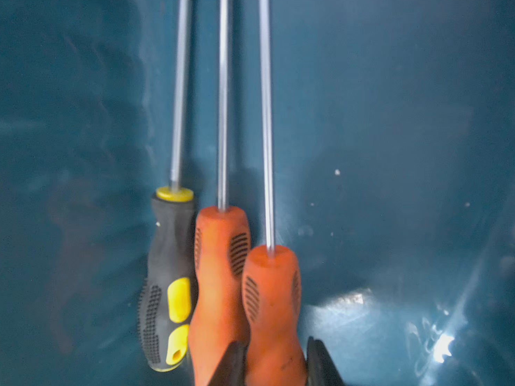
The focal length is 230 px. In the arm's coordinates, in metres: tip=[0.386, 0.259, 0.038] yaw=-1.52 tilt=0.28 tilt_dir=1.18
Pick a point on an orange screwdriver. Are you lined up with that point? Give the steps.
Orange screwdriver: at (276, 376)
Going straight down, the gripper lands at: (289, 305)
Offset right in the image ≈ 0.005 m (measured parallel to the ground, though from here the point appears left of the landing spot)
Offset up in the image ≈ 0.011 m (measured parallel to the ground, though from here the point appears below the landing spot)
Image right, in the arm's axes = (cos(yaw), sin(yaw)) = (cos(-1.52), sin(-1.52)) = (0.051, -0.999)
Image up, in the arm's axes = (-sin(yaw), cos(yaw)) = (0.999, 0.051)
Move = offset right · image right + offset up · image up = 0.005 · (0.051, -0.999) + 0.011 · (0.999, 0.051) = (0.011, -0.004) m
Target = tip + move = (0.386, 0.259) + (0.011, -0.004) = (0.397, 0.255) m
Distance to move = √(0.011² + (-0.004)²) = 0.012 m
Lined up (within 0.02 m)? 0.012 < 0.02, so yes
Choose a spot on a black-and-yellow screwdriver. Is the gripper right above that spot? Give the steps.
Black-and-yellow screwdriver: at (167, 300)
Going straight down, the gripper lands at: (289, 305)
Offset right in the image ≈ -0.048 m
Offset up in the image ≈ 0.011 m
Image right, in the arm's axes = (cos(yaw), sin(yaw)) = (cos(-1.52), sin(-1.52)) = (0.051, -0.999)
Image up, in the arm's axes = (-sin(yaw), cos(yaw)) = (0.999, 0.051)
Move = offset right · image right + offset up · image up = -0.048 · (0.051, -0.999) + 0.011 · (0.999, 0.051) = (0.009, 0.049) m
Target = tip + move = (0.386, 0.259) + (0.009, 0.049) = (0.395, 0.308) m
Distance to move = √(0.009² + 0.049²) = 0.050 m
Lined up (within 0.02 m)? 0.050 ≥ 0.02, so no
